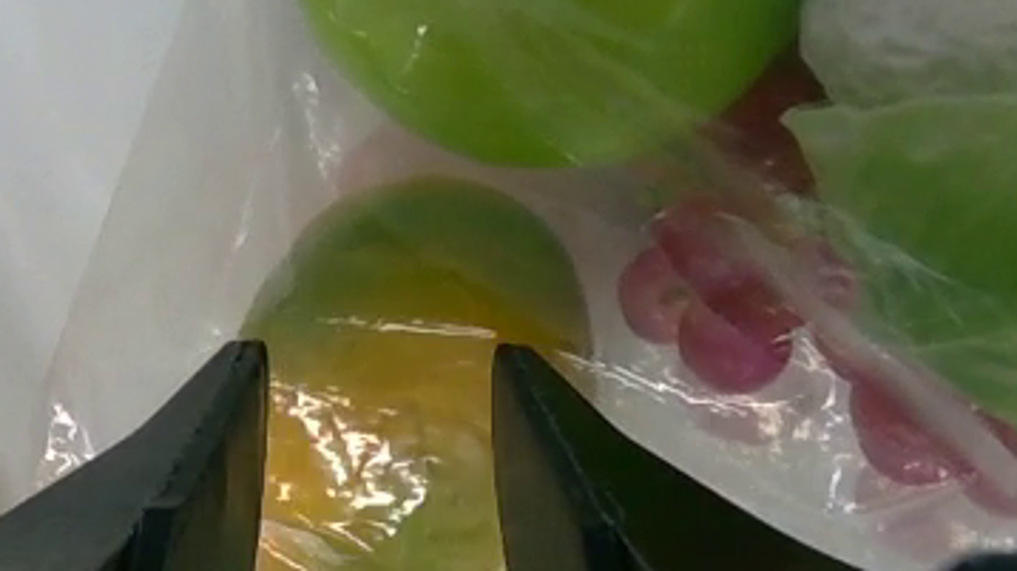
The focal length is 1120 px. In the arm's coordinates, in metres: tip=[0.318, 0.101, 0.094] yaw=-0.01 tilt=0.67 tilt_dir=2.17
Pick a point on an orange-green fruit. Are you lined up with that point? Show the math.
Orange-green fruit: pixel (393, 299)
Going straight down, the gripper lands at: (454, 294)
Error right in the image: about -0.009 m
Error up in the image: about -0.001 m
Image right, in the arm's axes = (cos(yaw), sin(yaw)) = (cos(-0.01), sin(-0.01)) = (1.000, -0.010)
Image up, in the arm's axes = (-sin(yaw), cos(yaw)) = (0.010, 1.000)
Move = error right * image right + error up * image up = -0.009 * (1.000, -0.010) + (-0.001) * (0.010, 1.000) = (-0.009, -0.001) m
New position = tip + move = (0.318, 0.101) + (-0.009, -0.001) = (0.309, 0.100) m
Length of the move = sqrt((-0.009)^2 + (-0.001)^2) = 0.009 m
Lined up (within 0.02 m)? 0.009 < 0.02, so yes
